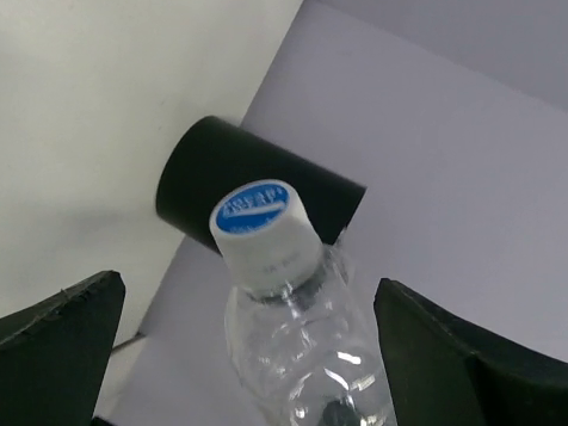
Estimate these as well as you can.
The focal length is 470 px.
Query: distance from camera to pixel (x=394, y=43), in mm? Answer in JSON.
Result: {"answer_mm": 811}
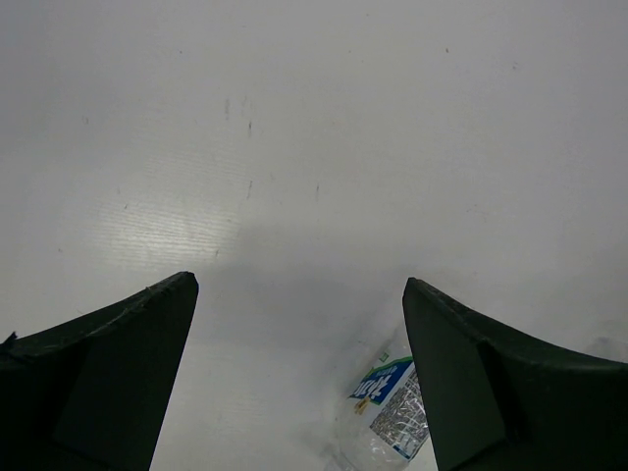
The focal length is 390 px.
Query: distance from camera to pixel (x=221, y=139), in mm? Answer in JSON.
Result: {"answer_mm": 354}
